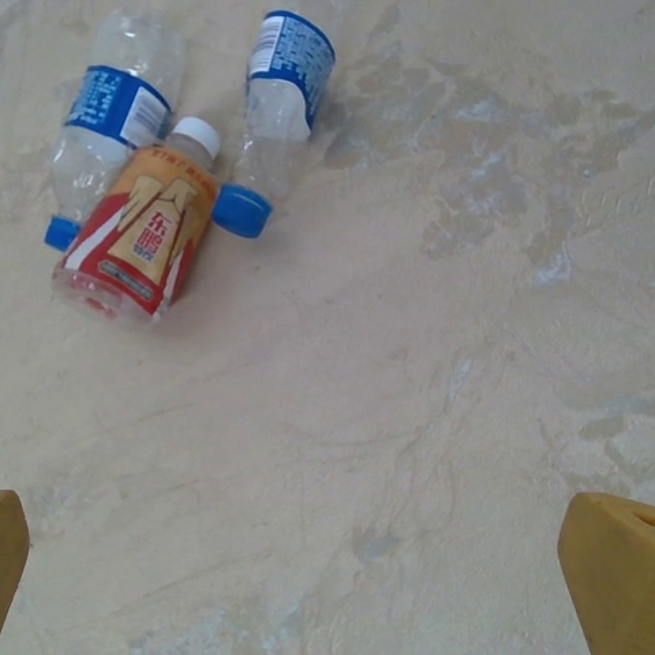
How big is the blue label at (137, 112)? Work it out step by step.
Physical size ≈ 5.5 cm
Edge pixels: (80, 93), (169, 124)
Apparent size = √((169 - 80)² + (124 - 93)²) = 94 px
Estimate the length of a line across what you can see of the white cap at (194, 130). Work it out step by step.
Physical size ≈ 2.8 cm
Edge pixels: (180, 121), (220, 147)
Apparent size = √((220 - 180)² + (147 - 121)²) = 48 px
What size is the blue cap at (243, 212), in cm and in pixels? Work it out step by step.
Physical size ≈ 2.9 cm
Edge pixels: (217, 199), (265, 223)
Apparent size = √((265 - 217)² + (223 - 199)²) = 54 px
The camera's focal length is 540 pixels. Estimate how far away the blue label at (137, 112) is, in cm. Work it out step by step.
Distance from the camera = focal length × physical size / apparent size = 540 × 5.5 / 94 = 31.6 cm
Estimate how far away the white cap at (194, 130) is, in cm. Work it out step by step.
Distance from the camera = focal length × physical size / apparent size = 540 × 2.8 / 48 = 31.5 cm
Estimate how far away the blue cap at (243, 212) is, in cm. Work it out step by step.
Distance from the camera = focal length × physical size / apparent size = 540 × 2.9 / 54 = 29.0 cm
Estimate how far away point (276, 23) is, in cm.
28.1
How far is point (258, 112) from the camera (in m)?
0.28
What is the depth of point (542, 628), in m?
0.23
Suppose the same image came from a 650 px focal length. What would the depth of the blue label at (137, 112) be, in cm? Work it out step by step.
Distance from the camera = focal length × physical size / apparent size = 650 × 5.5 / 94 = 38.0 cm
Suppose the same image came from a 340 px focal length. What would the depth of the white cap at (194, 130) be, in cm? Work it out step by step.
Distance from the camera = focal length × physical size / apparent size = 340 × 2.8 / 48 = 19.8 cm
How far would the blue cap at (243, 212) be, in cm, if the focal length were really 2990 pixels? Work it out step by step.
Distance from the camera = focal length × physical size / apparent size = 2990 × 2.9 / 54 = 160.6 cm
